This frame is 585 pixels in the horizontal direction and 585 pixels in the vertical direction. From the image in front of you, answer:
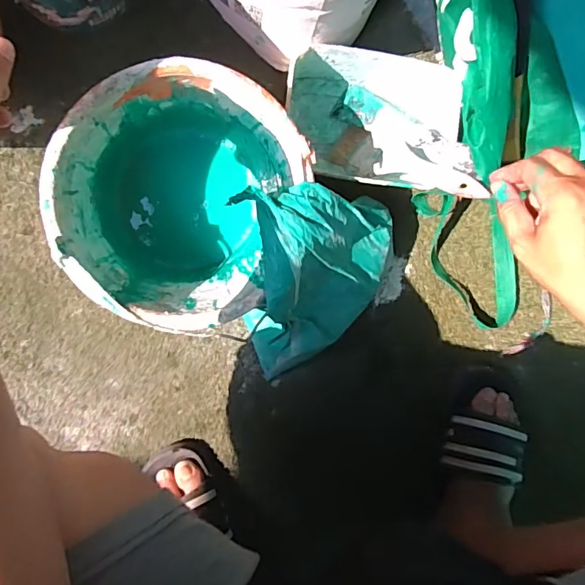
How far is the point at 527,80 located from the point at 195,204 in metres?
0.396

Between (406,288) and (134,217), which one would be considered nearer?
(134,217)

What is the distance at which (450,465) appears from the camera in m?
0.642

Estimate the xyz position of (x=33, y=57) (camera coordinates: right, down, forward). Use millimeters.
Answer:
(-310, -282, 504)

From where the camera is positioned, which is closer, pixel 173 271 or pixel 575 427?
pixel 173 271

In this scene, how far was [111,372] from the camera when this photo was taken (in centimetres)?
58.4

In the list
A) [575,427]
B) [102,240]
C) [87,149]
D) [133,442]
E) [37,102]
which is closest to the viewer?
[87,149]

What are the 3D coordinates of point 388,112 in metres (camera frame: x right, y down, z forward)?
(0.116, -0.221, 0.543)

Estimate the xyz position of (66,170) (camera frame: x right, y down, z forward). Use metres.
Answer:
(-0.207, -0.114, 0.401)

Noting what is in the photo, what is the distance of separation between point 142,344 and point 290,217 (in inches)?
11.17

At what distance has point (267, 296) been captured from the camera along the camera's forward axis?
44.3 centimetres

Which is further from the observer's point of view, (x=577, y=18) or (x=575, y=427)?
(x=575, y=427)

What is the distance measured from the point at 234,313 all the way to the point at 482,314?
37.4 centimetres

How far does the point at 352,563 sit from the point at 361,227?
42.5cm

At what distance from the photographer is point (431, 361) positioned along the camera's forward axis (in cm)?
64.2

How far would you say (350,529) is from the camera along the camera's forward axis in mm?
638

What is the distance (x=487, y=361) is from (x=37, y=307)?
0.586 meters

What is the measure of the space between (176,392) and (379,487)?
0.291 metres

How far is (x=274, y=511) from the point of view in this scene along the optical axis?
0.632 meters

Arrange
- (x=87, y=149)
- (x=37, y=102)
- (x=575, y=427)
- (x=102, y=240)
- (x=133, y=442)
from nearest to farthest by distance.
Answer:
(x=87, y=149) → (x=102, y=240) → (x=37, y=102) → (x=133, y=442) → (x=575, y=427)

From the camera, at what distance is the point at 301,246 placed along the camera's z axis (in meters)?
0.433

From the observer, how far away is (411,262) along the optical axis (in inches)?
24.44

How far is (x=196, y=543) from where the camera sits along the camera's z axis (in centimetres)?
34.7
